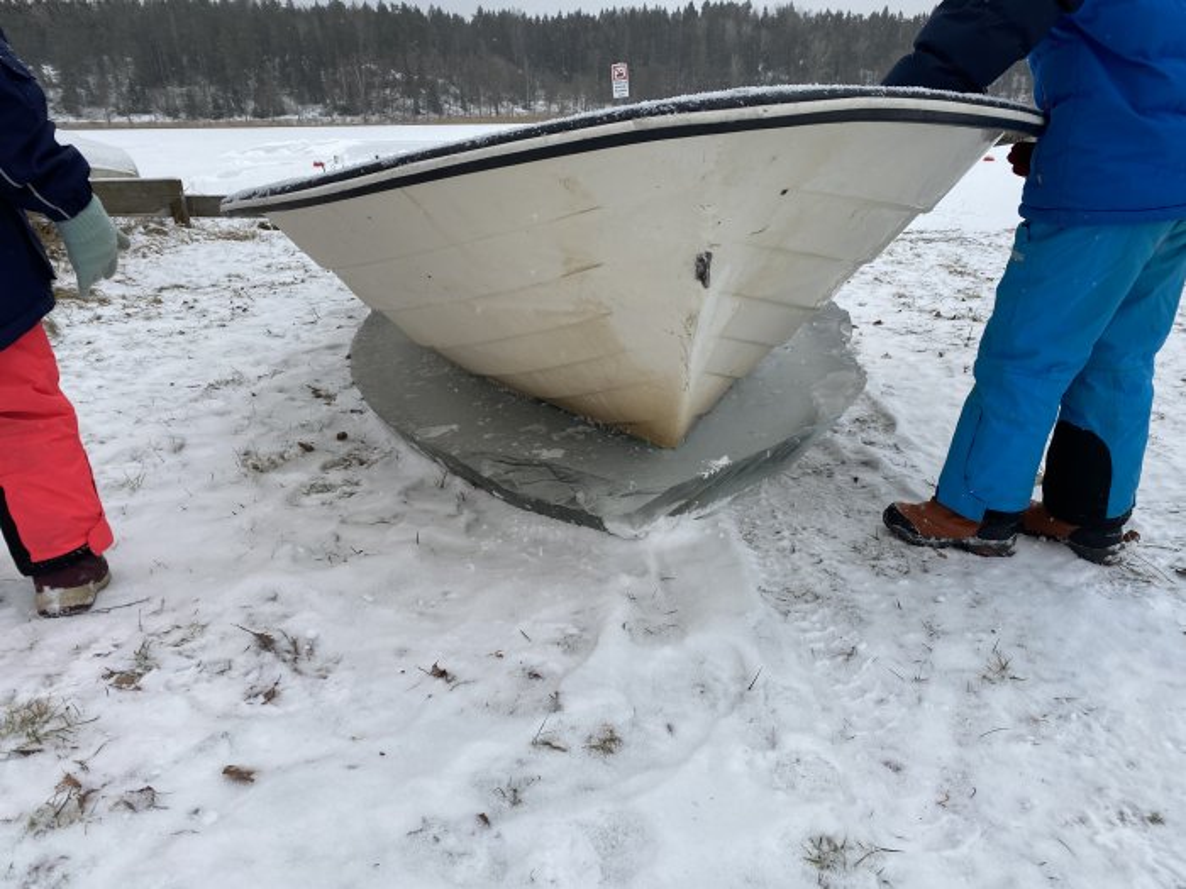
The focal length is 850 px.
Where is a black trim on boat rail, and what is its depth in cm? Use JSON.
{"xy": [629, 136], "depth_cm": 126.8}
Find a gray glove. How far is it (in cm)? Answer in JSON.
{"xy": [92, 244], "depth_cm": 149.1}
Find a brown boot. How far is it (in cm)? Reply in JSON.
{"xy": [953, 527], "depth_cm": 163.9}
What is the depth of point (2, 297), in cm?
133.4
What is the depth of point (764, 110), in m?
1.23
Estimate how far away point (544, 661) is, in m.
1.39
